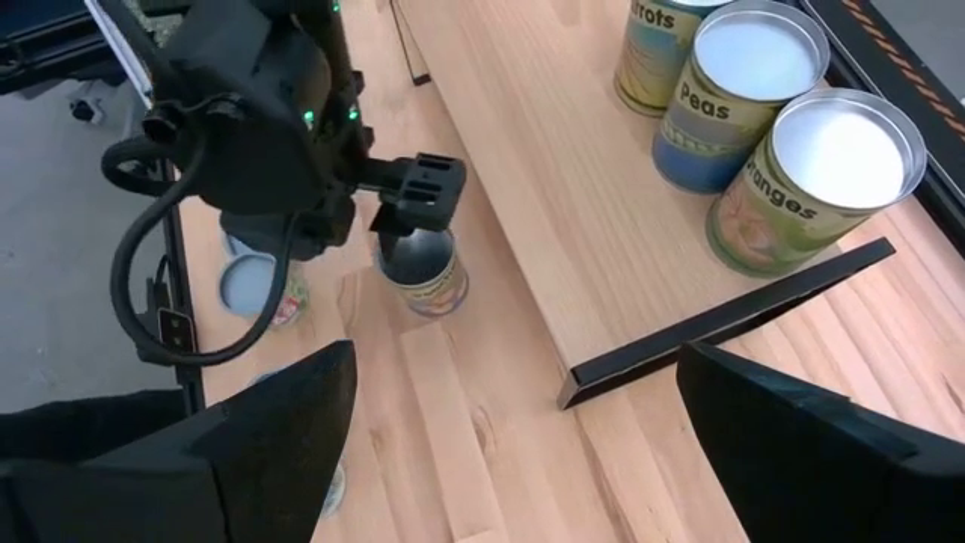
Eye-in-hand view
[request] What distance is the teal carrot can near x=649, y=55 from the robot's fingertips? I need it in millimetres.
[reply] 284
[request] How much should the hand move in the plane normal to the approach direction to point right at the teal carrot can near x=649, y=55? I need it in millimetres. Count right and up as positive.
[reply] [100, 78]
